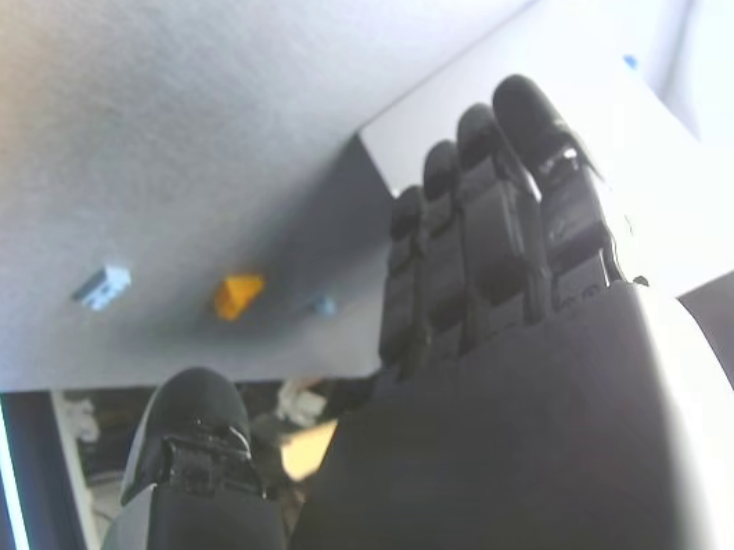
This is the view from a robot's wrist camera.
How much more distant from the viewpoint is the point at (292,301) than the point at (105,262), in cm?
17.3

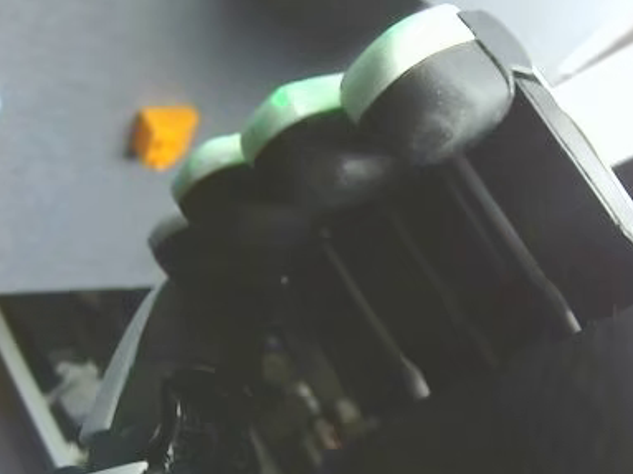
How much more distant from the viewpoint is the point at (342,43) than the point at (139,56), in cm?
7.0

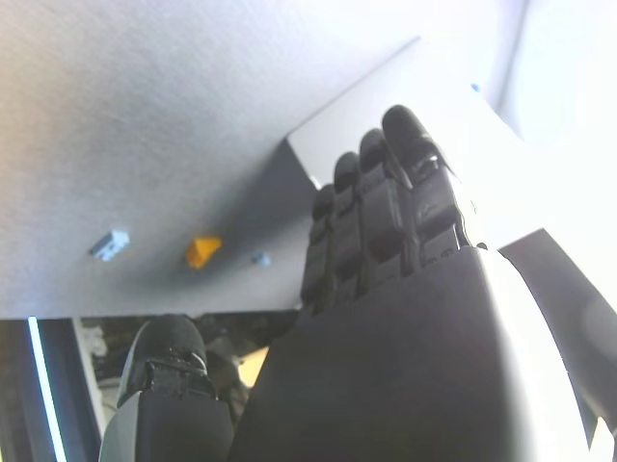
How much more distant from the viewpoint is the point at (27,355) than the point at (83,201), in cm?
25.6

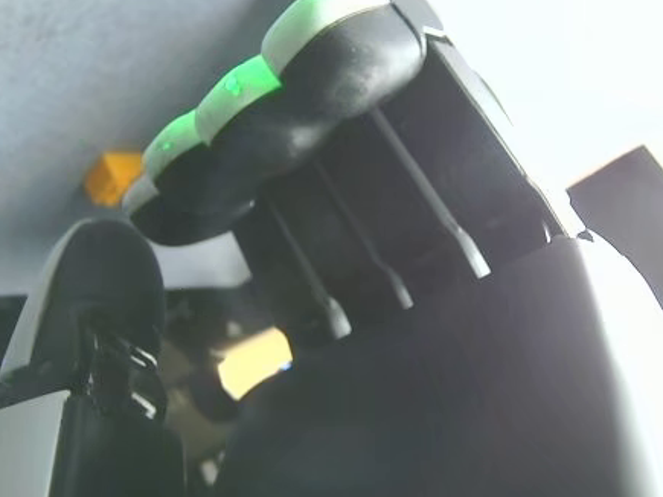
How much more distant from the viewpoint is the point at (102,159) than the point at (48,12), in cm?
11.9

